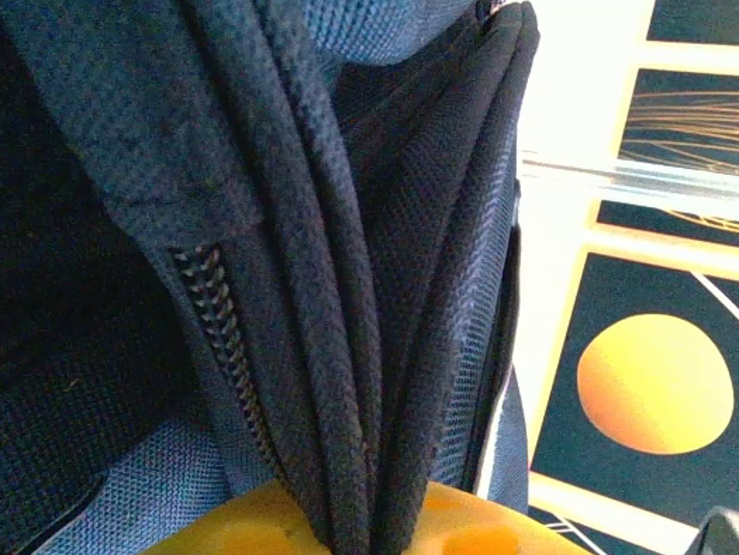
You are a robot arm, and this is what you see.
Which sits in front relative to the camera, point <690, 258> or point <320, 397>?
Answer: Point <320, 397> is closer to the camera.
Please estimate how far point <696, 321> lies from point <690, 258>.
Answer: Estimated: 83 millimetres.
Tell me how far into the scene point <166, 199> sits, measured from the camera.
Answer: Close to 62 millimetres.
Which lies at the greater depth: point <286, 145> or point <696, 321>?
Answer: Point <696, 321> is more distant.
Point <587, 481> — depth?
Answer: About 715 millimetres.
Depth of point <134, 168> from the viewer?
Answer: 60 millimetres, roughly.
Estimate the real-world distance between point <166, 199> and point <286, 145>.
Answer: It comes to 15 millimetres.
